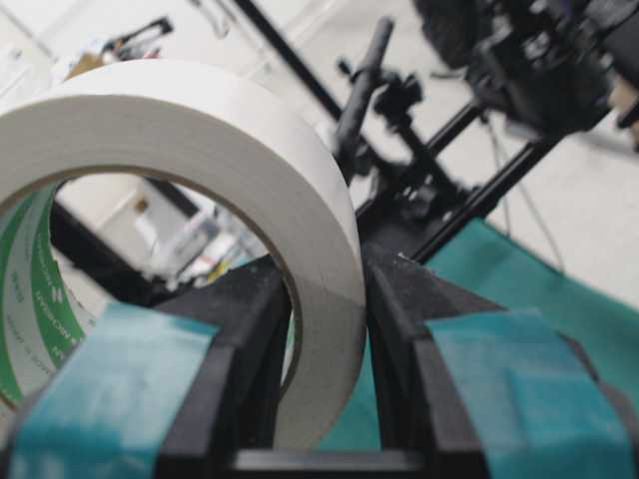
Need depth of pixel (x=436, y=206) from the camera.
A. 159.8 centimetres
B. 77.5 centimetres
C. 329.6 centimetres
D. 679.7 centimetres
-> B
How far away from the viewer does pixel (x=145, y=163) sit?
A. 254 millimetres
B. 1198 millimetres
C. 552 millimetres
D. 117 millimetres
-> D
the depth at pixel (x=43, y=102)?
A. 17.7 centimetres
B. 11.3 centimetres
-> B
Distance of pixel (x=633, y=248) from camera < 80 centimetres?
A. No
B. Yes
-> A
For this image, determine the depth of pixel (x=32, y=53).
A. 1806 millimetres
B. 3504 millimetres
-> B
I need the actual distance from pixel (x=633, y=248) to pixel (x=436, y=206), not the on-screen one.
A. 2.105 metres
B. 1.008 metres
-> B
